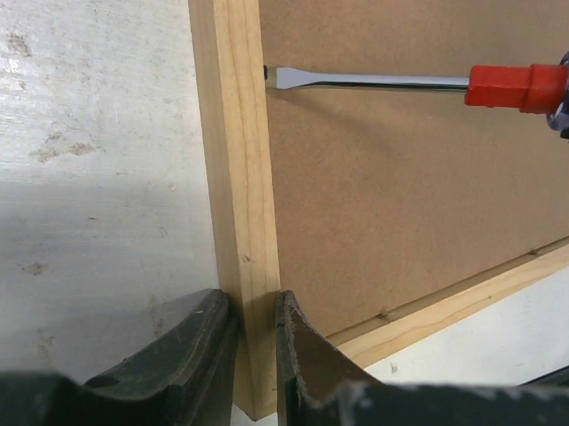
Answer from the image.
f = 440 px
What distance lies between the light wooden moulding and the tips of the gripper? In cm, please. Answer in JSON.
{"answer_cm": 3.0}
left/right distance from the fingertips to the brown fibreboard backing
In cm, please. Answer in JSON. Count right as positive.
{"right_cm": 7.5}
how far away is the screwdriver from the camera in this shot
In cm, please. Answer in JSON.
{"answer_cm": 10.8}
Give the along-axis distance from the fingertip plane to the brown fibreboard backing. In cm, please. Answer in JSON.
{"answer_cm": 5.8}
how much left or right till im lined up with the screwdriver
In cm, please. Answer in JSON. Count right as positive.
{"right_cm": 7.7}
